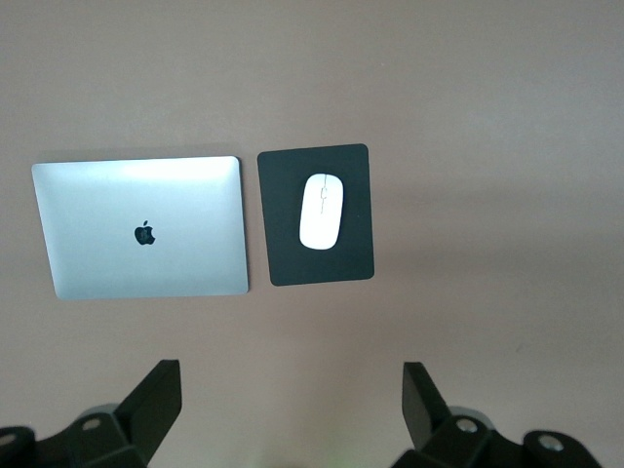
Measured lengthwise in real life, which is shorter, the silver laptop or the white mouse?
(A) the white mouse
(B) the silver laptop
(A)

Going by the photo, to move the silver laptop to where the white mouse is, would you go right or left?
(A) right
(B) left
(A)

